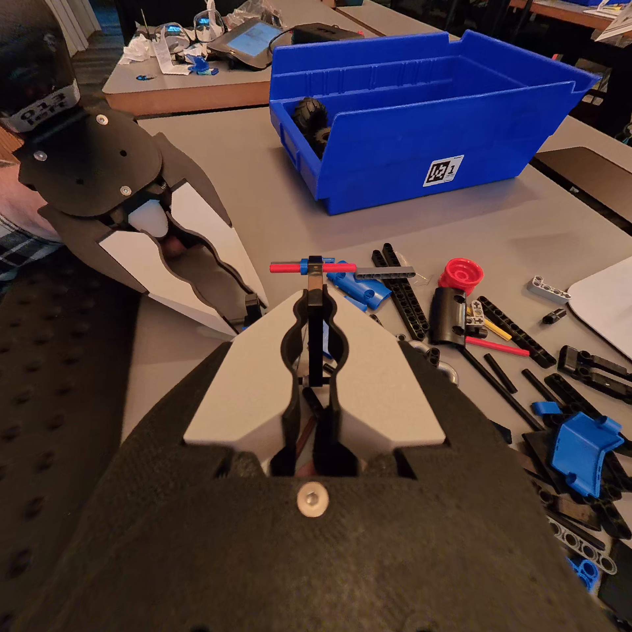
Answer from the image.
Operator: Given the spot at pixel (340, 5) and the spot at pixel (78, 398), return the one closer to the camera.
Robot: The spot at pixel (78, 398).
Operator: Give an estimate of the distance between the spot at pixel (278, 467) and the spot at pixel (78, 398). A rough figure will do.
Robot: 13 centimetres.
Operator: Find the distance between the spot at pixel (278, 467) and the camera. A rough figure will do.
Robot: 16 centimetres.
